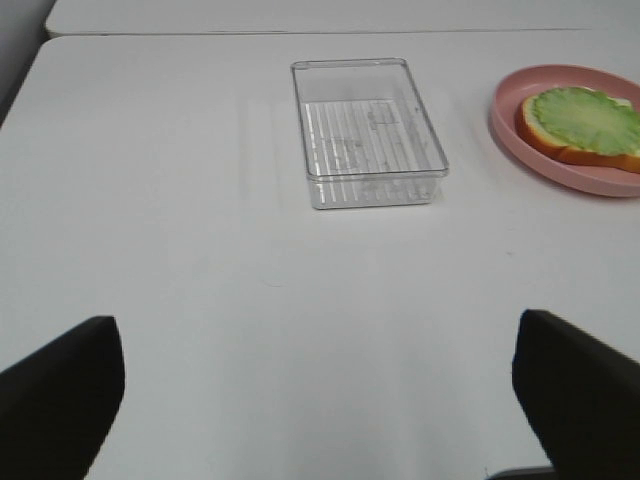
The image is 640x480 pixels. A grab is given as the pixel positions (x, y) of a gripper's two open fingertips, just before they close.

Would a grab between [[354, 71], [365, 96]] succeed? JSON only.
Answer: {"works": true}

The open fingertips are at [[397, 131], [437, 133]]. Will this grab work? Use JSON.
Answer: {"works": true}

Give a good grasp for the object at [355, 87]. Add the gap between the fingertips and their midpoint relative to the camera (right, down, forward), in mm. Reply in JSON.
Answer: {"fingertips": [[400, 152], [462, 181]], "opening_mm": 68, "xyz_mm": [112, -51, 490]}

